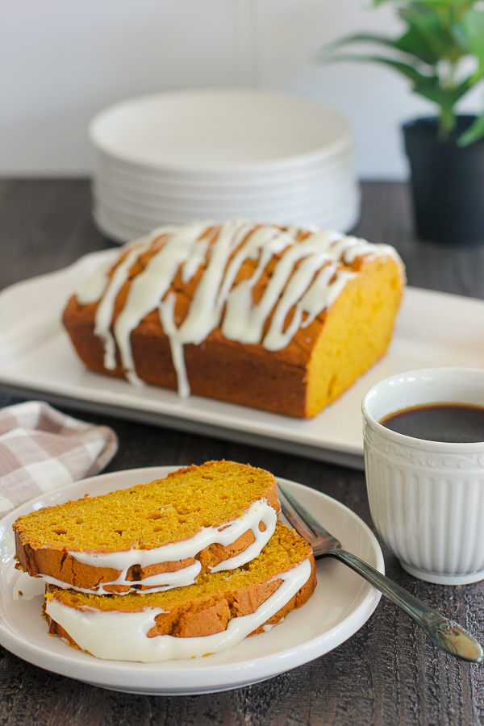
- the slice of pumpkin bread at pixel (189, 608) depth from viewpoint (mm): 473
- the pumpkin bread loaf at pixel (242, 314) compared to the surface at (189, 584), nearer: surface at (189, 584)
- the white round plate at pixel (223, 201) observed depth (mm): 846
- the stack of white plate at pixel (223, 162) distance from viewpoint (mm): 967
- the surface at (463, 252) depth from viewpoint (mm): 918
- estimated depth of the surface at (436, 188) (mm): 910
